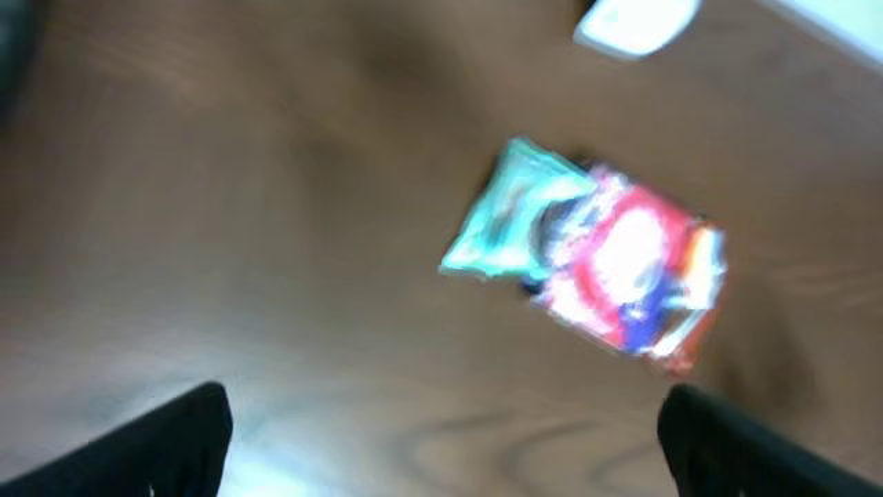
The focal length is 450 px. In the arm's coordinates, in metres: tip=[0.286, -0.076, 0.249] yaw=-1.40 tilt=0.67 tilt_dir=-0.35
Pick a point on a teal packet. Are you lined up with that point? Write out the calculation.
Teal packet: at (538, 184)
Going straight down, the gripper lands at: (316, 329)
Gap right in the picture ≈ 0.157 m
Gap up in the picture ≈ 0.113 m
Picture right, in the arm's axes = (cos(yaw), sin(yaw)) = (cos(-1.40), sin(-1.40)) = (0.170, -0.985)
Picture up, in the arm's axes = (-sin(yaw), cos(yaw)) = (0.985, 0.170)
Move = gap right * picture right + gap up * picture up = 0.157 * (0.170, -0.985) + 0.113 * (0.985, 0.170) = (0.138, -0.135) m
Target = tip + move = (0.286, -0.076) + (0.138, -0.135) = (0.424, -0.211) m
Length of the move = sqrt(0.138^2 + (-0.135)^2) = 0.193 m
Lined up (within 0.02 m)? 0.193 >= 0.02, so no
